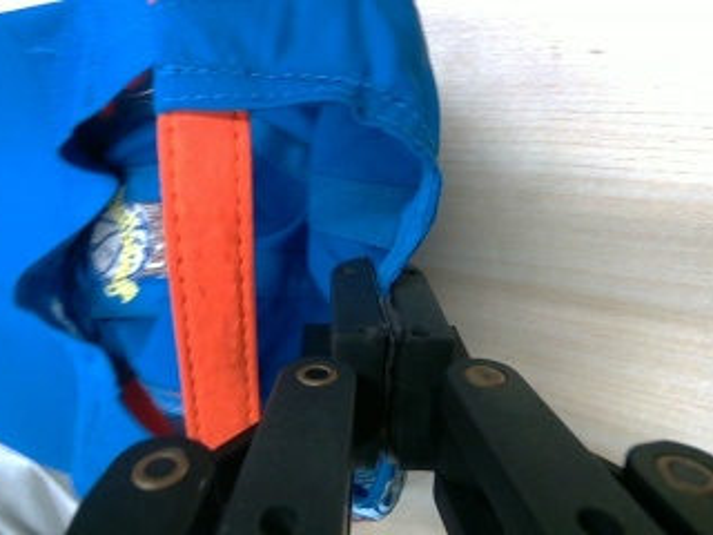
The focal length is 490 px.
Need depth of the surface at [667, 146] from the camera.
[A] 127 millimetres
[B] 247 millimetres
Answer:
A
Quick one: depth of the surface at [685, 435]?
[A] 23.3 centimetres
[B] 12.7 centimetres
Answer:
B
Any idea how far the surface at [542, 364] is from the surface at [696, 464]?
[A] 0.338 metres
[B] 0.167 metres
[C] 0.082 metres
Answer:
C
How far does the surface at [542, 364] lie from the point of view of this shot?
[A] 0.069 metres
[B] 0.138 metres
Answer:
B
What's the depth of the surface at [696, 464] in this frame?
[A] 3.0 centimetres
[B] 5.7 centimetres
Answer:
B
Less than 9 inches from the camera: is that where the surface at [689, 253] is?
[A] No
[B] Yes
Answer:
B
